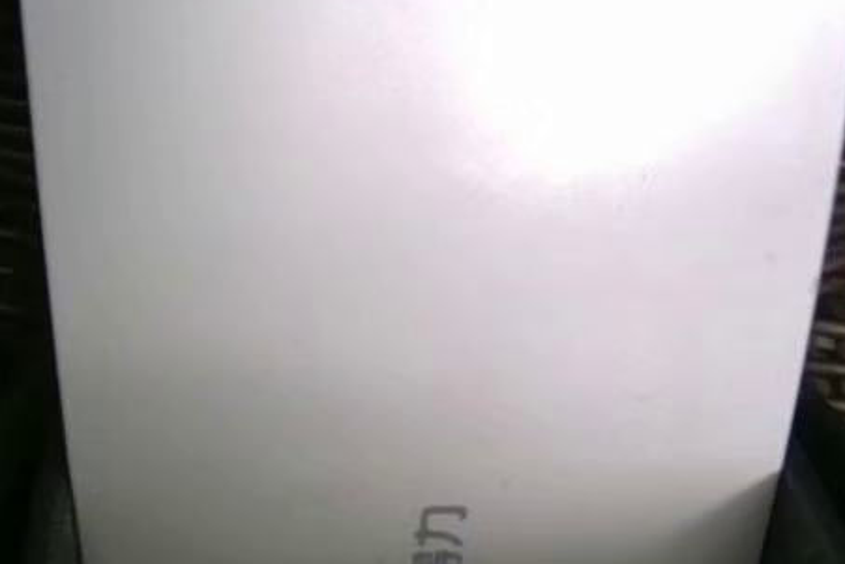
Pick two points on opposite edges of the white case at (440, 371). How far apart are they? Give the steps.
Actual span ≈ 6.3 cm
Opposite edges: (60, 371), (799, 371)
Apparent span = 799 - 60 = 739 px
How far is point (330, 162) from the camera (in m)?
0.094
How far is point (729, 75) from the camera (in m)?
0.091
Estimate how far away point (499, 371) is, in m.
0.102
